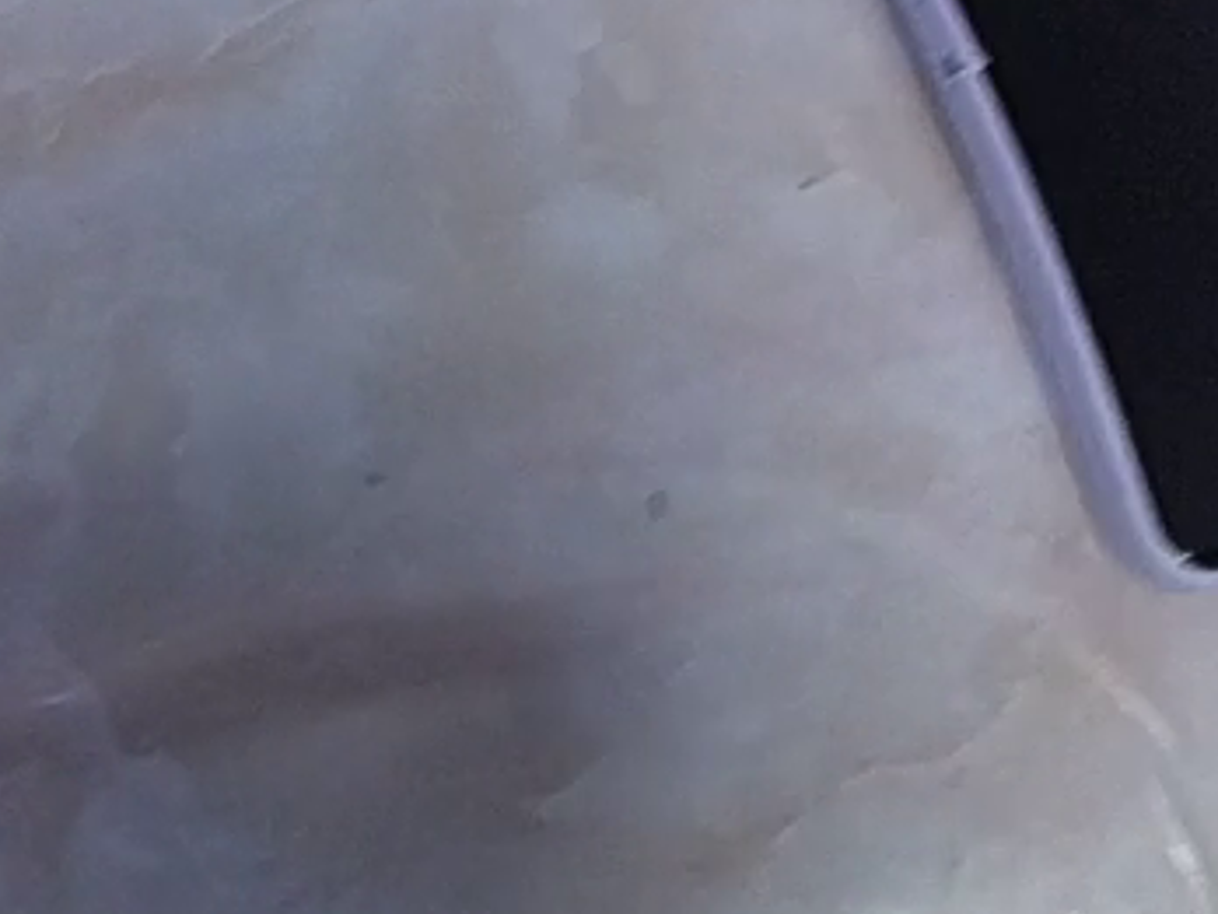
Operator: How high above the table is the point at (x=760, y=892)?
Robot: roughly 0.0 cm
